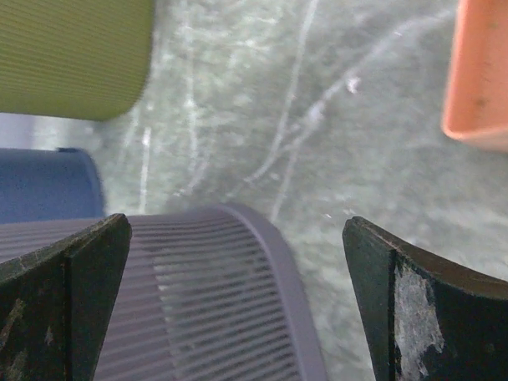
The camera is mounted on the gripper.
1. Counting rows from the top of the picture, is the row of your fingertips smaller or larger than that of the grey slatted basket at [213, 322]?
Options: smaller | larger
smaller
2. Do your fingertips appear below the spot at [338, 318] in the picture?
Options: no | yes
no
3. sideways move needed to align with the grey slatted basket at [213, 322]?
left by 0.6 inches
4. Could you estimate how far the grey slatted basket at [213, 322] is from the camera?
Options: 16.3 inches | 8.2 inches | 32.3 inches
8.2 inches
